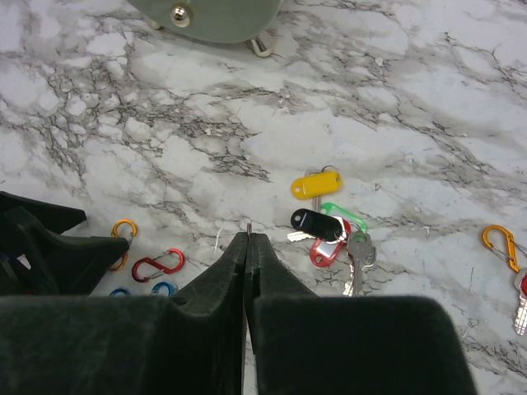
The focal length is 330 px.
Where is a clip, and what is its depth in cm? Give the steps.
Location: (163, 271)
Edges: (132, 274), (183, 256)
Size in the image = sqrt((183 - 132)**2 + (274 - 256)**2) = 54 px
Physical size ~ 5.3 cm
Distance = focal length * physical size / size in the image = 330 * 5.3 / 54 = 32.4 cm
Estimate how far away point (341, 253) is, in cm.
29.0
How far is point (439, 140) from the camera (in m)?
0.32
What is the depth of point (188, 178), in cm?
33.6
